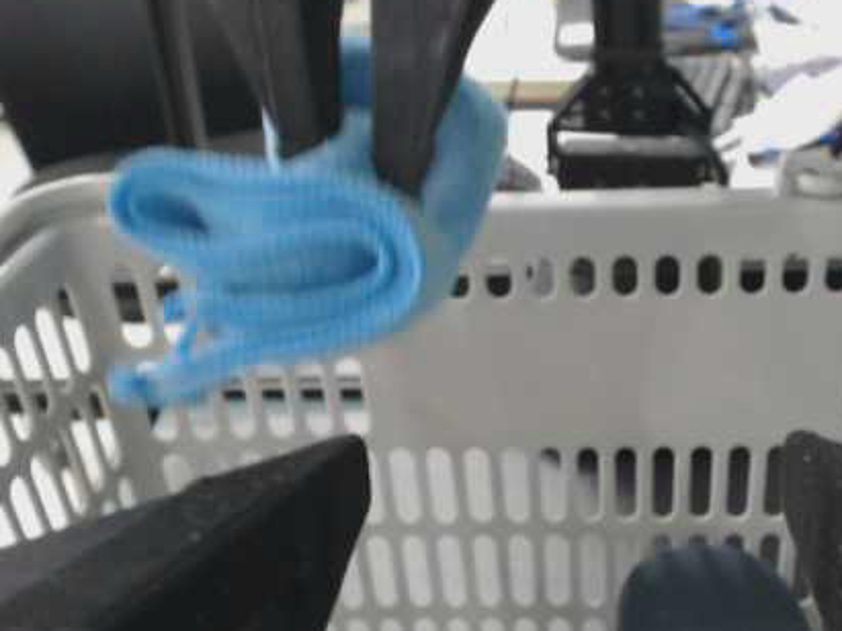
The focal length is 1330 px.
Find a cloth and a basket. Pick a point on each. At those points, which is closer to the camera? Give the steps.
Cloth: at (705, 611), depth ≈ 39.2 cm
Basket: at (537, 468), depth ≈ 45.1 cm
Depths: 39.2 < 45.1
Closer to the camera: cloth
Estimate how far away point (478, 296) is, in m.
0.424
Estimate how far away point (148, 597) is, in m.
0.097
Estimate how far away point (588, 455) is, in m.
0.476
